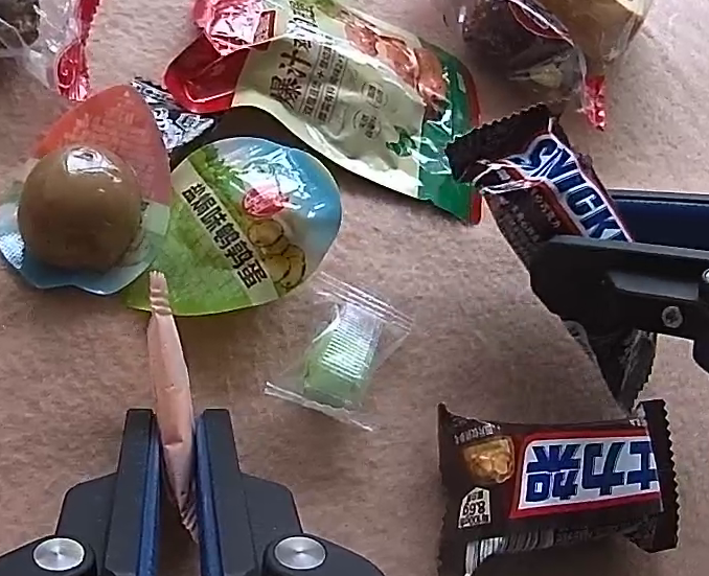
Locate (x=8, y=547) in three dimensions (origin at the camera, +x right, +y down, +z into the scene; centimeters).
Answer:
(-6.0, 4.9, 9.9)

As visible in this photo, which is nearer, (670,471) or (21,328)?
(21,328)

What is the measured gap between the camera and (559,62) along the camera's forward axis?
0.682ft

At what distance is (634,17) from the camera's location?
0.222 meters

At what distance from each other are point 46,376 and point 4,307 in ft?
0.059

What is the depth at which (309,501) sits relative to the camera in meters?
0.127

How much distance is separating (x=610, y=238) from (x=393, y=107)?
0.241 ft

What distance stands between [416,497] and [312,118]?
101 mm

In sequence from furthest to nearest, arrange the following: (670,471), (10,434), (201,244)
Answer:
(670,471), (201,244), (10,434)

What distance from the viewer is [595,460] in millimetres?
138

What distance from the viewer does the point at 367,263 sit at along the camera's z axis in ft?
0.524

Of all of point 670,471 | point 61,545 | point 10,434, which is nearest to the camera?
point 61,545

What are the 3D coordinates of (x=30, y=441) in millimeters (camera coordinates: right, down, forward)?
(-60, 31, 109)

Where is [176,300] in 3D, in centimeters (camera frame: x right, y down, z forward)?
(-3.6, 0.3, 12.8)

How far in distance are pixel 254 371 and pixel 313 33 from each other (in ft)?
0.324

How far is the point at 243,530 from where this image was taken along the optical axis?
0.084 m

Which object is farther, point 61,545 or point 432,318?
point 432,318

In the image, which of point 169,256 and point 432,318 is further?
point 432,318

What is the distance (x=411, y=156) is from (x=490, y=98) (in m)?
0.054

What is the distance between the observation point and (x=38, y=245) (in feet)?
0.390

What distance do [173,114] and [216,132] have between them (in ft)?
0.043

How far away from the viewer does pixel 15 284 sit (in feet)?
0.399

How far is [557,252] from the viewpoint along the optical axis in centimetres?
14.1
